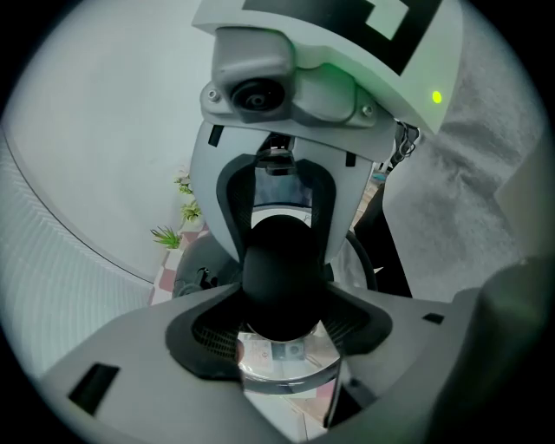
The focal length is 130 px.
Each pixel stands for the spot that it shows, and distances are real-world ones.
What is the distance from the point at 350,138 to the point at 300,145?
0.103 ft

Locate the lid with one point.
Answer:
(286, 357)

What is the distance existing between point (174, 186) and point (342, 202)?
729 mm

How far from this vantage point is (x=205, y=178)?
8.7 cm

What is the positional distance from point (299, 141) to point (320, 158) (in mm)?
17

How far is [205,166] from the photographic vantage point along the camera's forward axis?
0.083 metres

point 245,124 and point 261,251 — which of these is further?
point 261,251

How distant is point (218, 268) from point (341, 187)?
0.405 ft

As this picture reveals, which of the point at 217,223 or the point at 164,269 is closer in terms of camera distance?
the point at 217,223

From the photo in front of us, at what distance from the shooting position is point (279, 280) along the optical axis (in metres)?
0.082

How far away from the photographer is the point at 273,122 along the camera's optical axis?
6.4 cm

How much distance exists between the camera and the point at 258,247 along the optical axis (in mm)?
97

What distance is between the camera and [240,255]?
4.59 inches

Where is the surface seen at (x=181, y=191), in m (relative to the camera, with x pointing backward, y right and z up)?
(-0.368, -0.317, 0.095)

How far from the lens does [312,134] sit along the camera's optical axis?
0.067 m

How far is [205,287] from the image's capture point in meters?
0.104

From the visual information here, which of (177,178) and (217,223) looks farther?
(177,178)

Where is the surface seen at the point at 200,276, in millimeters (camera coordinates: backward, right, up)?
(-103, -70, -51)
